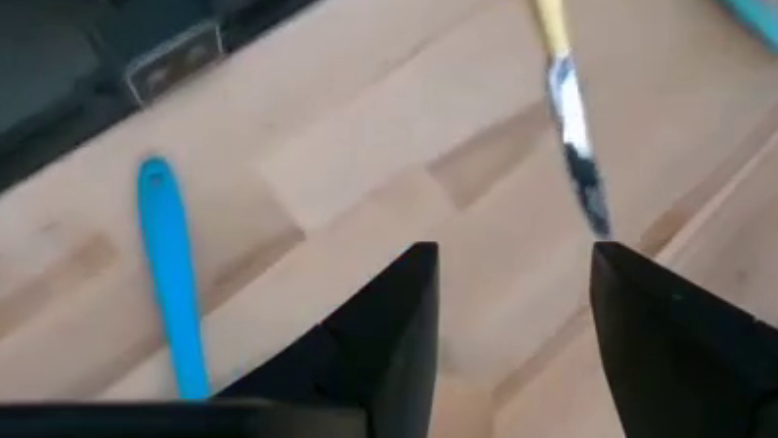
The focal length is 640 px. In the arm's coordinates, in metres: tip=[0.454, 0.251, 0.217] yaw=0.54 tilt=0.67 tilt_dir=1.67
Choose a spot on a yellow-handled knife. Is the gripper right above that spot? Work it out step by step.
Yellow-handled knife: at (555, 57)
Where the gripper would land: (343, 291)
Offset right in the picture ≈ 0.112 m
Offset up in the picture ≈ 0.132 m
Picture right, in the arm's axes = (cos(yaw), sin(yaw)) = (cos(0.54), sin(0.54)) = (0.858, 0.514)
Picture up, in the arm's axes = (-sin(yaw), cos(yaw)) = (-0.514, 0.858)
Move = offset right × picture right + offset up × picture up = 0.112 × (0.858, 0.514) + 0.132 × (-0.514, 0.858) = (0.028, 0.171) m
Target = tip + move = (0.454, 0.251) + (0.028, 0.171) = (0.482, 0.422) m
Length of the move = √(0.028² + 0.171²) = 0.173 m
Lined up (within 0.02 m)? 0.173 ≥ 0.02, so no
